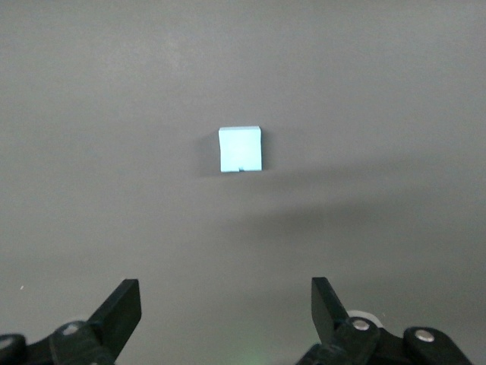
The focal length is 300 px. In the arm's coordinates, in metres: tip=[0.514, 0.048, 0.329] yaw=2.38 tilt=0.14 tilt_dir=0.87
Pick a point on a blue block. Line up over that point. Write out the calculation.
Blue block: at (240, 142)
Where the gripper would land: (237, 175)
Gap right in the picture ~ 0.007 m
Gap up in the picture ~ 0.061 m
Picture right, in the arm's axes = (cos(yaw), sin(yaw)) = (cos(2.38), sin(2.38)) = (-0.724, 0.690)
Picture up, in the arm's axes = (-sin(yaw), cos(yaw)) = (-0.690, -0.724)
Move = gap right * picture right + gap up * picture up = 0.007 * (-0.724, 0.690) + 0.061 * (-0.690, -0.724) = (-0.047, -0.039) m
New position = tip + move = (0.514, 0.048) + (-0.047, -0.039) = (0.467, 0.009) m
Length of the move = sqrt((-0.047)**2 + (-0.039)**2) = 0.061 m
Lined up before the move (within 0.02 m)? 0.061 >= 0.02, so no
